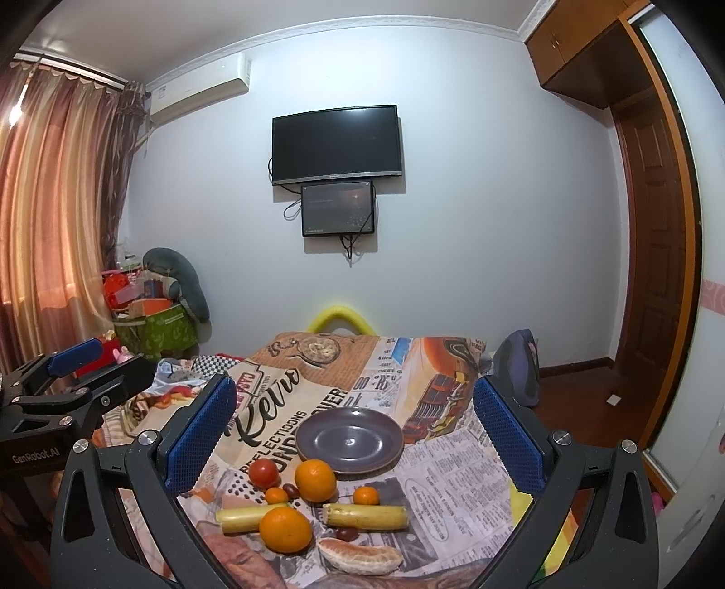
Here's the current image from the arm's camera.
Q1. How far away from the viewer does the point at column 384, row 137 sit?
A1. About 1329 millimetres from the camera.

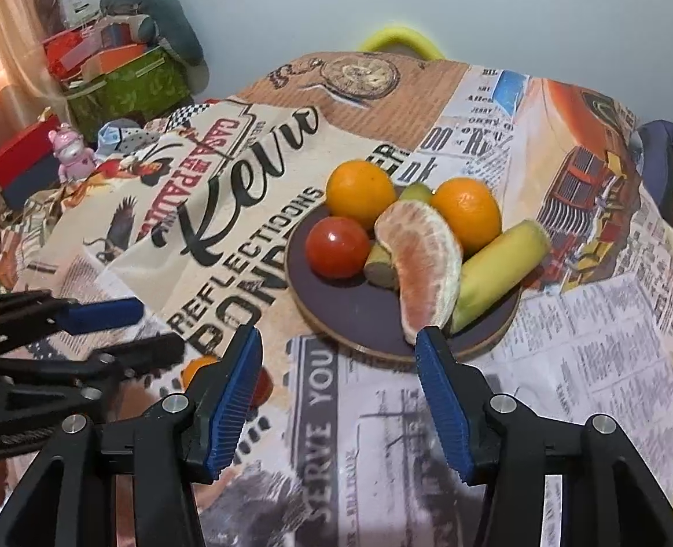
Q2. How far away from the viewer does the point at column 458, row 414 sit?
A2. About 77 millimetres from the camera.

